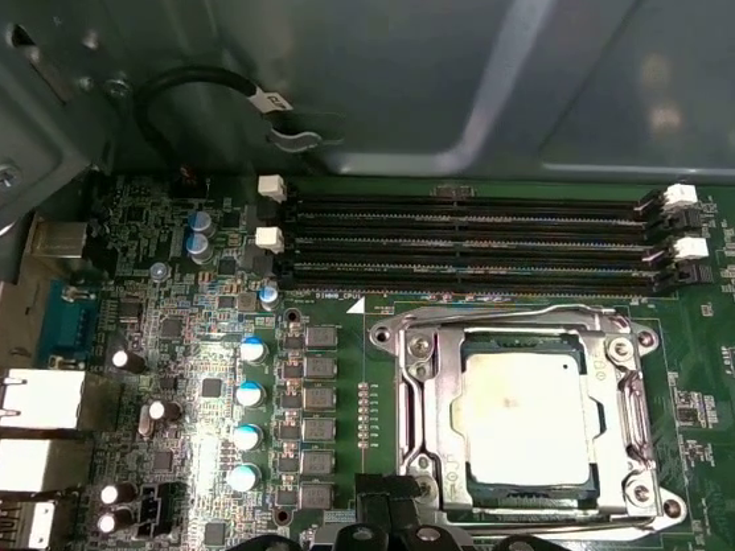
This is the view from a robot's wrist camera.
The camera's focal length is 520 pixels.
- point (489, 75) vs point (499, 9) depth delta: 2.3 centimetres.
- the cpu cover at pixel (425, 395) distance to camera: 17.5 centimetres.
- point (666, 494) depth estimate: 17.3 centimetres.
